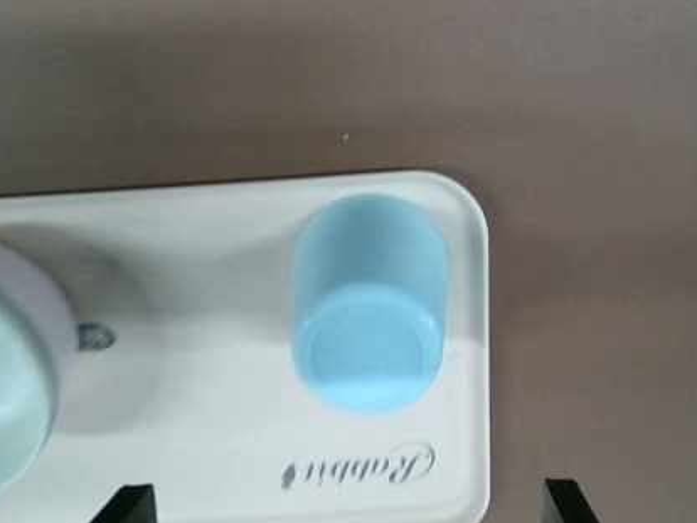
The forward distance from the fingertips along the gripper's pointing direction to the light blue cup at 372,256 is 8.3 centimeters.
